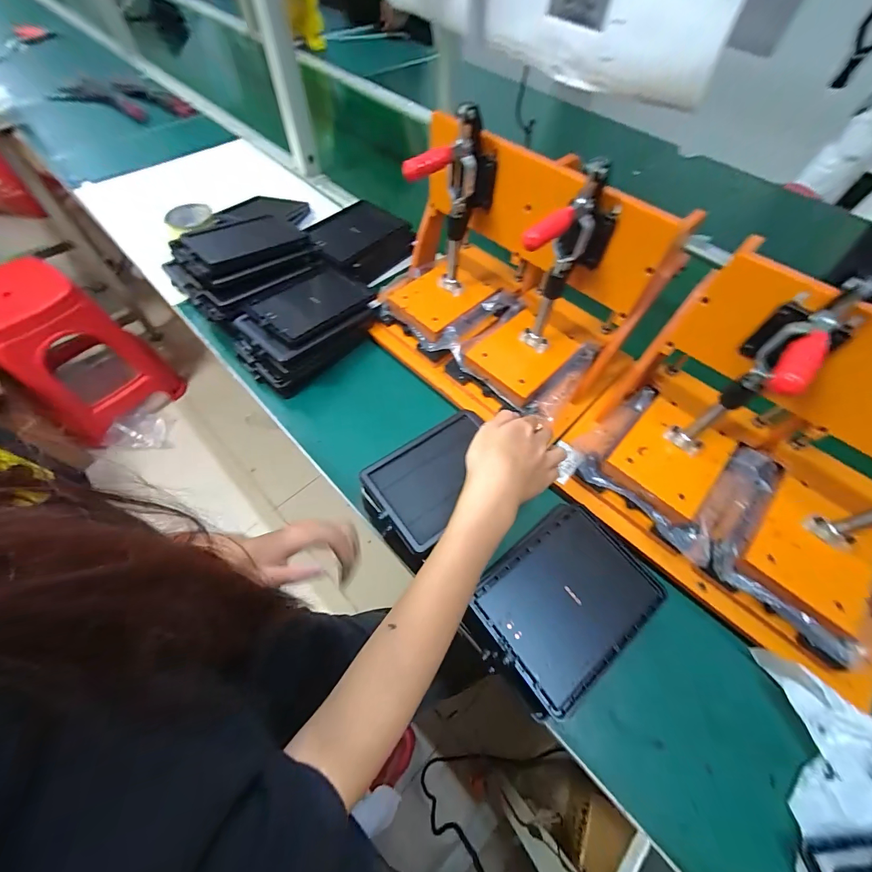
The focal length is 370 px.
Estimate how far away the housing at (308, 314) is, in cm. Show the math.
Opposite edges: (267, 334), (366, 287)
Actual size ≈ 16.5 cm
Size in pixels = √((366 − 267)² + (334 − 287)²) = 110 px
Distance from the camera = focal length × actual size / size in pixels = 370 × 16.5 / 110 = 55.5 cm
